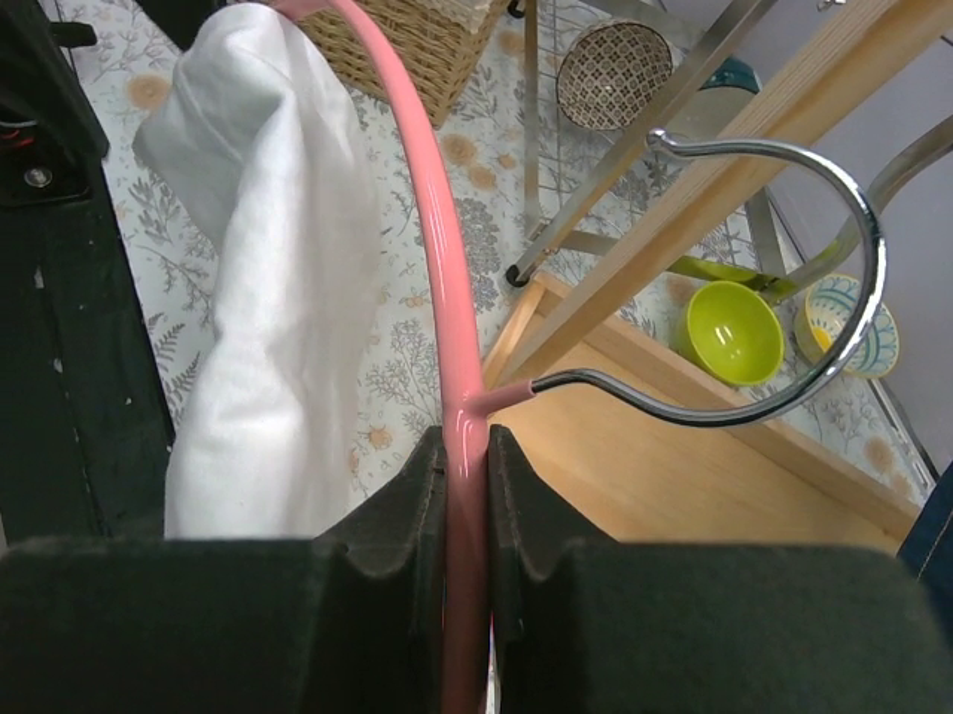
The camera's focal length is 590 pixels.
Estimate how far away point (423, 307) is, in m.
0.559
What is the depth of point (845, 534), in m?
0.598
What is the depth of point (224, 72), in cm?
24.1
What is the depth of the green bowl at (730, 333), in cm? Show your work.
Actual size ≈ 10.7 cm
Edge pixels: (688, 305), (780, 363)
Size in the image = √((780 - 688)² + (363 - 305)²) = 109 px
Depth = focal length × actual size / size in the image = 590 × 10.7 / 109 = 57.9 cm
